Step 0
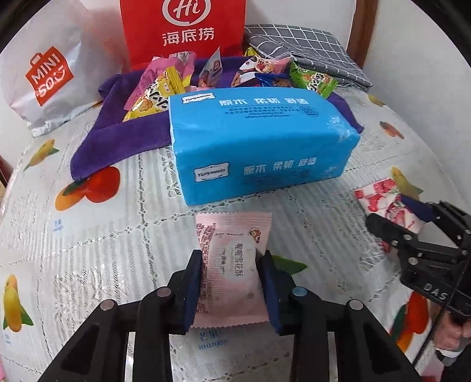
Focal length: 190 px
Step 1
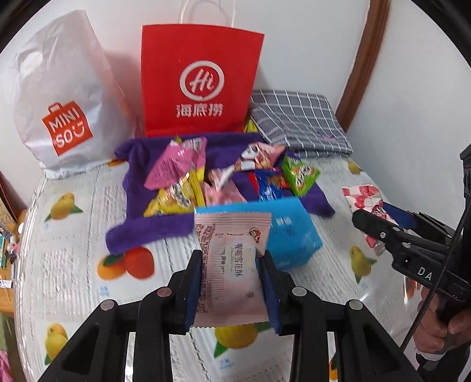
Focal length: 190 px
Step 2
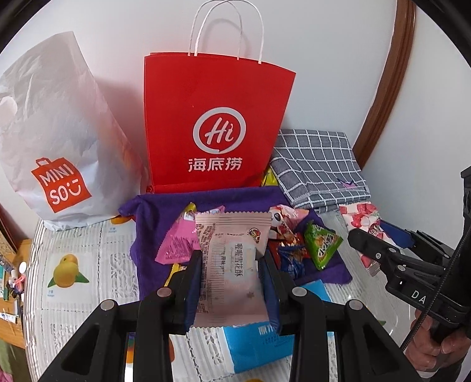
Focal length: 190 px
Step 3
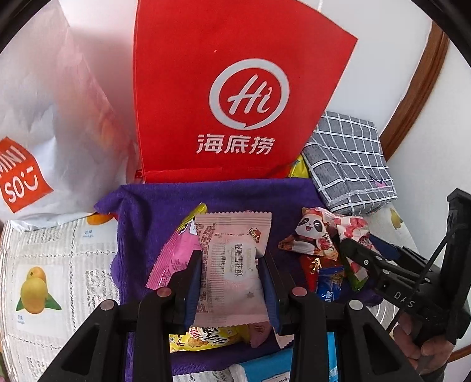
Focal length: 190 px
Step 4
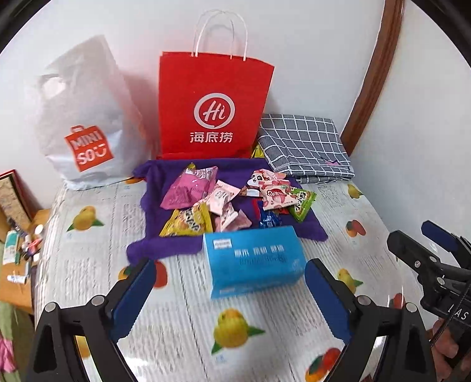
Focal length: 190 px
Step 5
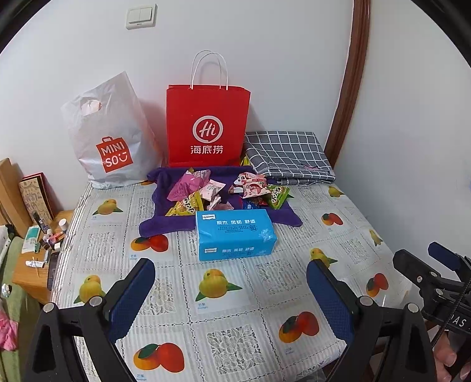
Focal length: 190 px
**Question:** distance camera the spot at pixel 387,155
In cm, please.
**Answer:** 55.1 centimetres

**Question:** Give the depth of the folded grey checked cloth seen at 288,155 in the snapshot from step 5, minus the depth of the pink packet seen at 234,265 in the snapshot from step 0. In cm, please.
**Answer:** 57.0 centimetres

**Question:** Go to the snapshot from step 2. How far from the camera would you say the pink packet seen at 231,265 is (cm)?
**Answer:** 10.3 centimetres

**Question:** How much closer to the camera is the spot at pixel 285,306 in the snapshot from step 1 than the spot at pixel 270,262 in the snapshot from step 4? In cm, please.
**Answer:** 19.1 centimetres

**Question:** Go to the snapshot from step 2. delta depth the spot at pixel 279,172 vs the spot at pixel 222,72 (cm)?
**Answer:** 17.4 centimetres

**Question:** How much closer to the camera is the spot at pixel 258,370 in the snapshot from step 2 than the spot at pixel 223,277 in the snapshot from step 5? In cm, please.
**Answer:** 16.6 centimetres

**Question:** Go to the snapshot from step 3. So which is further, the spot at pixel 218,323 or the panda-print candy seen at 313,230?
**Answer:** The panda-print candy seen at 313,230

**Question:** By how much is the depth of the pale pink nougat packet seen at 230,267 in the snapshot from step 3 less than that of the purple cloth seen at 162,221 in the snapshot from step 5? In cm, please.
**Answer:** 28.7 centimetres

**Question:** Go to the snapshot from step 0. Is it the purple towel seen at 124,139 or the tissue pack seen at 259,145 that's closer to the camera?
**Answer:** The tissue pack

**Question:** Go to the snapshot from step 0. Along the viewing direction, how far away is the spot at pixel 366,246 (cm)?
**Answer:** 13.1 centimetres

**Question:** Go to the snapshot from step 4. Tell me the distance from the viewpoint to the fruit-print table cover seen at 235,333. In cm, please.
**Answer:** 22.3 centimetres

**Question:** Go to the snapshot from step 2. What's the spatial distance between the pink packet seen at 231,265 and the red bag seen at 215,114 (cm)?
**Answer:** 22.6 centimetres

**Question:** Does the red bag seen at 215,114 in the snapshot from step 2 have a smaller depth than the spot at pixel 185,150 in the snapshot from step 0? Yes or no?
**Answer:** No

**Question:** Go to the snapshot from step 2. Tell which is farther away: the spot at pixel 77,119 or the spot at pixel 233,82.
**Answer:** The spot at pixel 233,82

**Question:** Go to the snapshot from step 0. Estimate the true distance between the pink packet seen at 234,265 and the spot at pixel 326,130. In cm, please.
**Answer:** 11.6 centimetres

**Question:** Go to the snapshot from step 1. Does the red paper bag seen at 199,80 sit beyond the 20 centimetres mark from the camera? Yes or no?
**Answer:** Yes

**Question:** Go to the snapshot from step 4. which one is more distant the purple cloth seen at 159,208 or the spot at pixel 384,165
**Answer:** The spot at pixel 384,165

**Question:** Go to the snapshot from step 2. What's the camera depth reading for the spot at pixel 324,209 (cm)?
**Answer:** 41.0 centimetres

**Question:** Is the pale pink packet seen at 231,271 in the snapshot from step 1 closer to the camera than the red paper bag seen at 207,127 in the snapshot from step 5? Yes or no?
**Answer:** Yes

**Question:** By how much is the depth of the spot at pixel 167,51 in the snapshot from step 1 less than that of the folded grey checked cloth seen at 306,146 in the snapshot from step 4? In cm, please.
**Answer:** 29.8 centimetres

